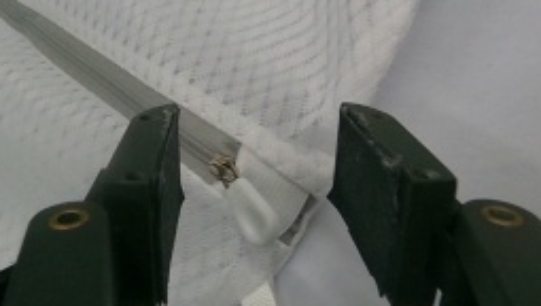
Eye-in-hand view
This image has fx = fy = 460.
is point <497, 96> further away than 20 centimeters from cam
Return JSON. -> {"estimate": false}
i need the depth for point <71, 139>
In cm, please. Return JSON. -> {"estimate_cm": 17.1}
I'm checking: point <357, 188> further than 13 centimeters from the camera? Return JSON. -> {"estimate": false}
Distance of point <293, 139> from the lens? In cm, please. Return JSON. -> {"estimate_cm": 13.4}
